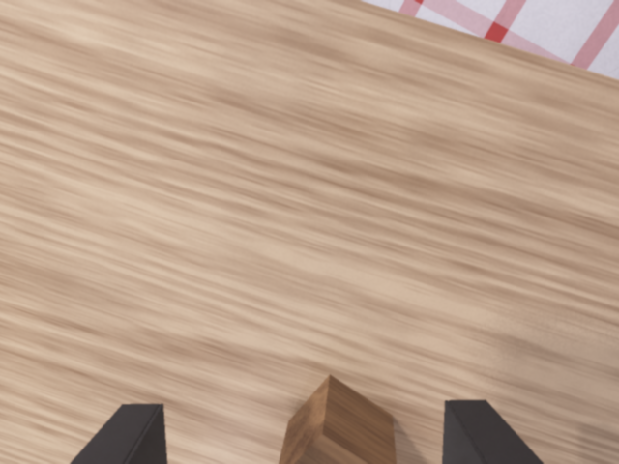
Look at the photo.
Operator: Report the depth value at the spot at pixel column 545, row 88. Use inches. Number only.
Robot: 4.5
Operator: Depth of the spot at pixel column 316, row 395 from the viewer? Use inches. Number only.
Robot: 5.9
Operator: How far apart are the spot at pixel column 160, row 218 and the cube at column 338, row 429 in real space, point to point? Use inches. Number only.
Robot: 3.5
